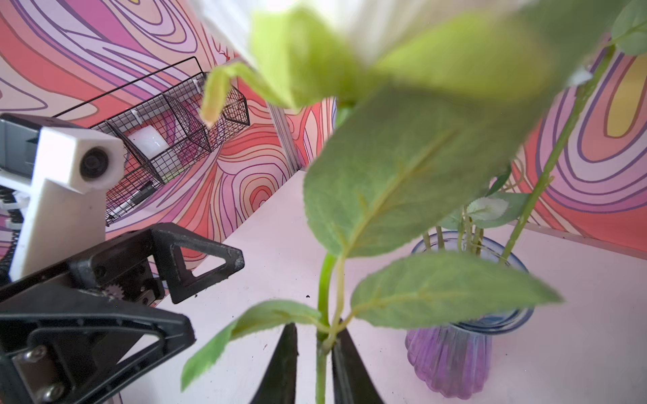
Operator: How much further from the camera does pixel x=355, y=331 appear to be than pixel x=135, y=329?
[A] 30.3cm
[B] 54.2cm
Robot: A
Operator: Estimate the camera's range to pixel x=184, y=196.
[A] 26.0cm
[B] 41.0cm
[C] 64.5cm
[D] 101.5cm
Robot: C
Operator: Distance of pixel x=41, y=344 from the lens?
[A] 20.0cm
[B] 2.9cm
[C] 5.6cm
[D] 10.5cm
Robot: D
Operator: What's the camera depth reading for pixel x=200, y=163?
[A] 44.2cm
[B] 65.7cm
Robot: B
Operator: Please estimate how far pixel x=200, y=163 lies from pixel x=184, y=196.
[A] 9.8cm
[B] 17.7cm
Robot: A
